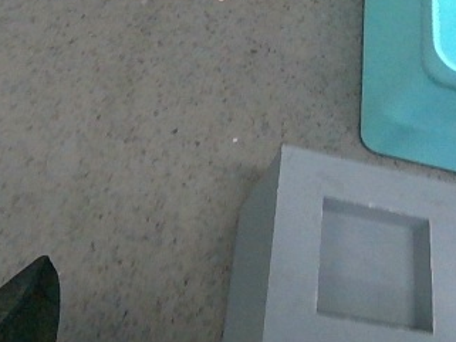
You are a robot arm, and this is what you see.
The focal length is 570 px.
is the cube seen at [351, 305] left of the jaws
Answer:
no
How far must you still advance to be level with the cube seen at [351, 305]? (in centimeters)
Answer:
9.6 centimeters
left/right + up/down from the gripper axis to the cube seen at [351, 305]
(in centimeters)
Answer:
right 3.8 centimeters, down 9.9 centimeters
